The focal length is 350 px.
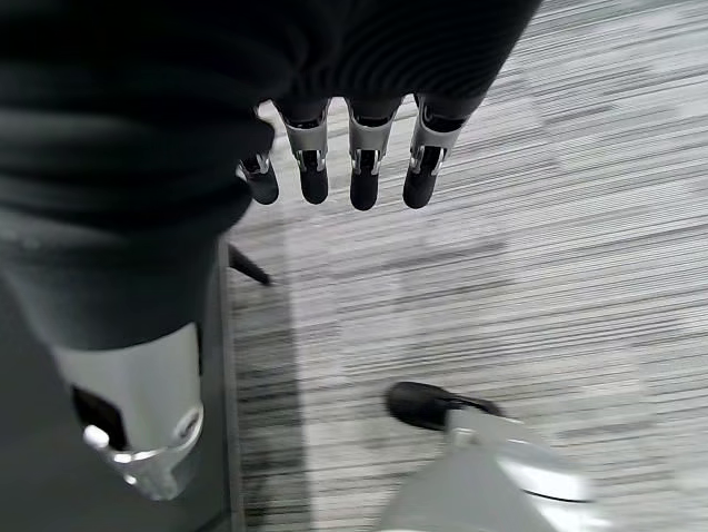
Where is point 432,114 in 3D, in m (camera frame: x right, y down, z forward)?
(0.027, -0.052, 0.126)

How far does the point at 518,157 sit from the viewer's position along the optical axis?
2.220ft

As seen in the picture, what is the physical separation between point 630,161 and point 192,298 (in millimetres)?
788

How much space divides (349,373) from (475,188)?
1.343 feet

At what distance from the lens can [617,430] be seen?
51.8 cm

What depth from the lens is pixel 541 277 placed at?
1.977ft

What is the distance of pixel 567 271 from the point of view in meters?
0.599

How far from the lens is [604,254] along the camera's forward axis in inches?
23.54

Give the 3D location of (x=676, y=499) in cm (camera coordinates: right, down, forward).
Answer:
(44.4, 32.1, 48.0)

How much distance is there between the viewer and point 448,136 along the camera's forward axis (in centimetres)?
14.1

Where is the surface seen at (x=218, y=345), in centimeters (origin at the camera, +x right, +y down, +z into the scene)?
(-15.7, 9.2, 39.7)

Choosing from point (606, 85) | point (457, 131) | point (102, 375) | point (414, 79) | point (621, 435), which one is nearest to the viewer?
point (102, 375)

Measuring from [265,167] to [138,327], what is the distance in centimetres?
10.2

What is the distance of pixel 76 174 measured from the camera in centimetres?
4.5

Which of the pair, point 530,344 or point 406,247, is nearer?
point 530,344

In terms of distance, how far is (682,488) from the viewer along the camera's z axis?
0.483 metres

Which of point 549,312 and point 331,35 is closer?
point 331,35

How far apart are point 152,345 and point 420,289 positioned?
1.933ft

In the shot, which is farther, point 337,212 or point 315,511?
point 337,212

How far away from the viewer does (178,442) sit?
0.249 ft

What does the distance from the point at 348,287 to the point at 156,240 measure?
1.978ft

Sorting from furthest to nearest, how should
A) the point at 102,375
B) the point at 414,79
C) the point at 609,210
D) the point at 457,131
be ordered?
the point at 609,210, the point at 457,131, the point at 414,79, the point at 102,375
